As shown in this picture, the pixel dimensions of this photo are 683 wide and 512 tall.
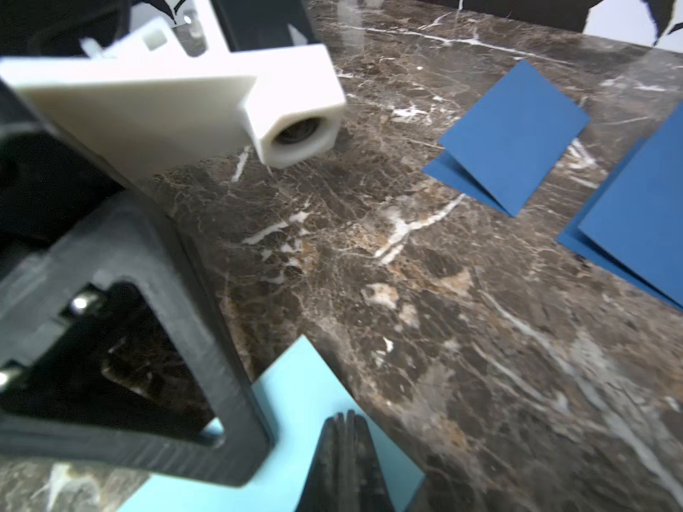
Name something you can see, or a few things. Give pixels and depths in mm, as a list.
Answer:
- sheet (303, 400): 107 mm

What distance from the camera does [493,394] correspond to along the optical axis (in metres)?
0.106

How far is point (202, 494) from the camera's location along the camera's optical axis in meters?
0.091

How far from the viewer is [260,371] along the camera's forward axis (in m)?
0.115

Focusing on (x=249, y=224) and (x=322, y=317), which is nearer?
(x=322, y=317)

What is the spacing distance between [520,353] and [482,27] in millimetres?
375

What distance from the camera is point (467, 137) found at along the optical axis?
0.554 feet

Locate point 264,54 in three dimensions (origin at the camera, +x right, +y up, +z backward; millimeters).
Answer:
(-20, 48, -75)

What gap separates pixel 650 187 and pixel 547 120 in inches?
2.87

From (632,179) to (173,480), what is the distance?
0.235 metres

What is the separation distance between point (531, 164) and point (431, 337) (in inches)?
4.95

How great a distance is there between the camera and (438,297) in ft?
0.431

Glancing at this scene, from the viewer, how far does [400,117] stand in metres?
0.230

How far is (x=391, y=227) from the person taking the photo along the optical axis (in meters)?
0.159

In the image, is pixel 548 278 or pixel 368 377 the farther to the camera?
pixel 548 278

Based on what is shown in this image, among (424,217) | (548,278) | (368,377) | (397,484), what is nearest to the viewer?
(397,484)

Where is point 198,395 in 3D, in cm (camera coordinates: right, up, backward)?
(-5.6, -5.1, -11.0)

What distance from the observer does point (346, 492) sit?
0.202ft
